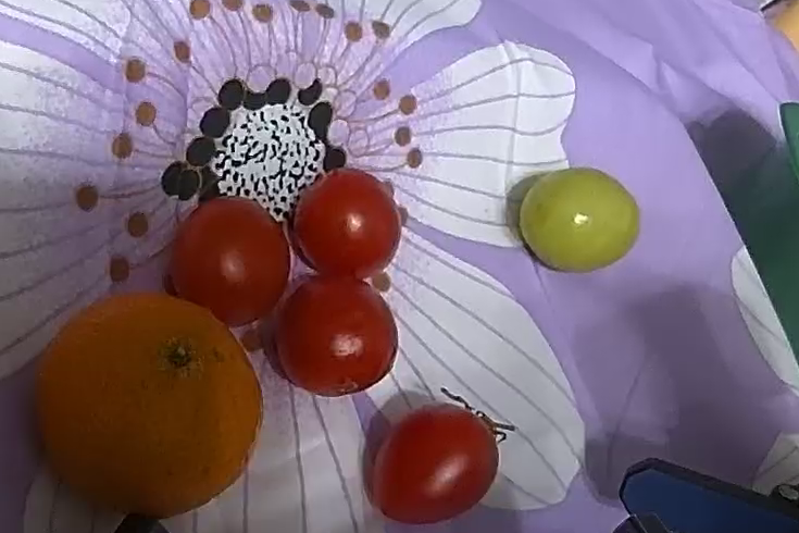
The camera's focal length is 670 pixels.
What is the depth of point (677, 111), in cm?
31.6
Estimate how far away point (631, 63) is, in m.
0.303
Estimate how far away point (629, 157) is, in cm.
24.1
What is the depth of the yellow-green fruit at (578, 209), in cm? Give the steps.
True span ~ 3.5 cm
Edges: (578, 166), (578, 273)
Span in pixels = 273 - 166 = 107 px
Depth = focal length * true span / span in pixels = 670 * 3.5 / 107 = 21.9 cm
